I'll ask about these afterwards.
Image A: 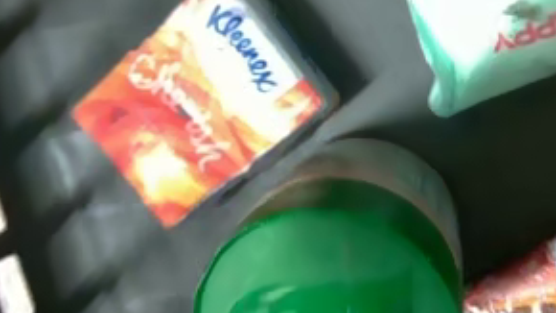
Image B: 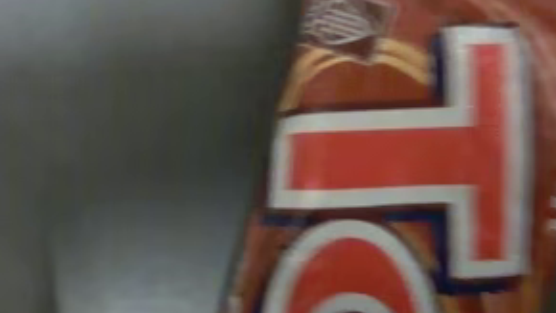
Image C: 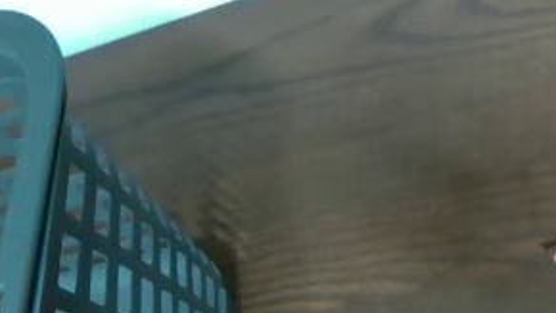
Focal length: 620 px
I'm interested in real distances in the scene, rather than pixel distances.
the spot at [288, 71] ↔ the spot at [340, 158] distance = 11.8 centimetres.
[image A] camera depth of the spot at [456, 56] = 18.7 centimetres.
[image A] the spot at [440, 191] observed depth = 20.0 centimetres.
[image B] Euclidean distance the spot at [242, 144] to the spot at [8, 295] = 4.0 centimetres.
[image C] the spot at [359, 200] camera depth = 52.0 centimetres.
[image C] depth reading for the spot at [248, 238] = 54.7 centimetres.
